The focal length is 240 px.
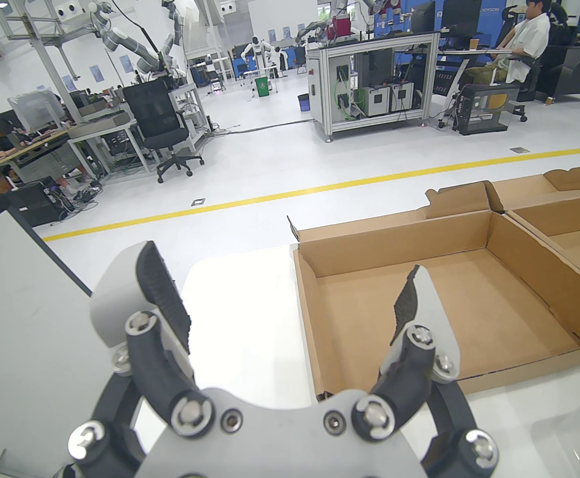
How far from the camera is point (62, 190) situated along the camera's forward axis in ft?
9.491

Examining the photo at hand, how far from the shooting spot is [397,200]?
1869 mm

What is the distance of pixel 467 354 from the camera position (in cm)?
27.1

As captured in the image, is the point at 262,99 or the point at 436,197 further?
the point at 262,99

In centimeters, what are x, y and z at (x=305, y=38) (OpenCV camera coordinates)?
(25.4, -324.7, 395.6)

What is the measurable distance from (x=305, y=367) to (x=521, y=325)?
0.274m

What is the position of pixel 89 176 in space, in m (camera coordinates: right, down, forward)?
(-2.917, -0.916, 3.378)

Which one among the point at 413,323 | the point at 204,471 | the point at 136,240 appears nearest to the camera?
the point at 204,471

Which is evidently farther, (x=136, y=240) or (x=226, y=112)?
(x=226, y=112)

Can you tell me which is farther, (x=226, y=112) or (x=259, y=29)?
(x=259, y=29)

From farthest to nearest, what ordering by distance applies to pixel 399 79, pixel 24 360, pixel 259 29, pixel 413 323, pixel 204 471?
1. pixel 259 29
2. pixel 399 79
3. pixel 24 360
4. pixel 413 323
5. pixel 204 471

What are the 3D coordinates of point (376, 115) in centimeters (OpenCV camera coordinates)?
(106.7, -152.5, 306.9)

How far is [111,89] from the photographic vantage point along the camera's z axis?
341.6 cm

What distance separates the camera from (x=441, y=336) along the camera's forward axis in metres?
0.083

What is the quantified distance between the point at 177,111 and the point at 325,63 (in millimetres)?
1795

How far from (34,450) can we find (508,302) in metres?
0.781

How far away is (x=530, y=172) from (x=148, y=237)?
3.219m

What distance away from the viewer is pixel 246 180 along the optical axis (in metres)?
2.554

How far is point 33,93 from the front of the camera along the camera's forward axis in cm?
272.9

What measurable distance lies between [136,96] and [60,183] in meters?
1.571

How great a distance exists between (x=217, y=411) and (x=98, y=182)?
4.343 m

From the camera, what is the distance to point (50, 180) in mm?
2640

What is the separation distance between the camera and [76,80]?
3490 mm
